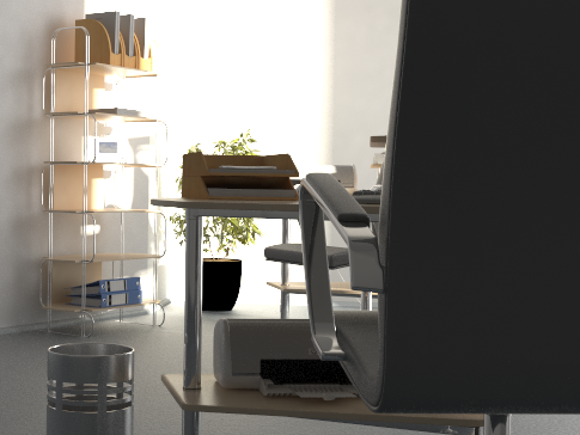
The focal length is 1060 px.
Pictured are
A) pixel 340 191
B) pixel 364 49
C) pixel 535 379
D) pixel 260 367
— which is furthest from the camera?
pixel 364 49

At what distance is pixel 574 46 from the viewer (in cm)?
138

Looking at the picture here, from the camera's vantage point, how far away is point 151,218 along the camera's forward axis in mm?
6371

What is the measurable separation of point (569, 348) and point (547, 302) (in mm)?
69

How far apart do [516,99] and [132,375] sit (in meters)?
1.39

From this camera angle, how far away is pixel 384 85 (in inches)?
274

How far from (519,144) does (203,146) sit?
5.72m

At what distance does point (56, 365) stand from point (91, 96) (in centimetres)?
347

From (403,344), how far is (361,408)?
3.19 ft

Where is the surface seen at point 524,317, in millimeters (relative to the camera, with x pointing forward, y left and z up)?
(1459, -309, -132)

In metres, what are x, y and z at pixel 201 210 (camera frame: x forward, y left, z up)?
(2.49, 0.21, 0.02)

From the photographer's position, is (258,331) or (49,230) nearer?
(258,331)

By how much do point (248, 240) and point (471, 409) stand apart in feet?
16.6

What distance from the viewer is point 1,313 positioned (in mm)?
5288

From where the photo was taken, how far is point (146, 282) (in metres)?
6.29

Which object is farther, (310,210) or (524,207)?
(310,210)

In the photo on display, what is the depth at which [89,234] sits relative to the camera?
5.84 metres

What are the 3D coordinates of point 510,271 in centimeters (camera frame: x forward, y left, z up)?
(145, -29, -7)

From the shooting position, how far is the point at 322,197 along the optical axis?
163 cm

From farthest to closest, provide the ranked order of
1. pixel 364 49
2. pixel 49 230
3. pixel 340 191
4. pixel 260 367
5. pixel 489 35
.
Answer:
pixel 364 49 > pixel 49 230 > pixel 260 367 > pixel 340 191 > pixel 489 35

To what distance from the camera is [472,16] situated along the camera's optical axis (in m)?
1.35

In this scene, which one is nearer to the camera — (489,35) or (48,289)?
(489,35)

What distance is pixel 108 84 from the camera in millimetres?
5934
